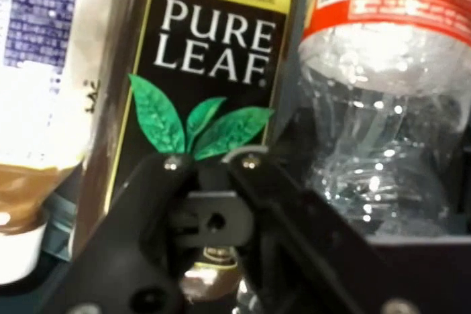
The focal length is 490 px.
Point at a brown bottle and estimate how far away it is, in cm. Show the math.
Position in the image: (197, 49)
Edge pixels: (111, 35), (280, 67)
Apparent span = √((280 − 111)² + (67 − 35)²) = 172 px
Real span ≈ 6.1 cm
Depth = focal length × real span / apparent span = 490 × 6.1 / 172 = 17.4 cm
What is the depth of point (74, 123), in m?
0.18
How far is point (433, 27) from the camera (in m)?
0.13
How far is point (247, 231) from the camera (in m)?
0.12
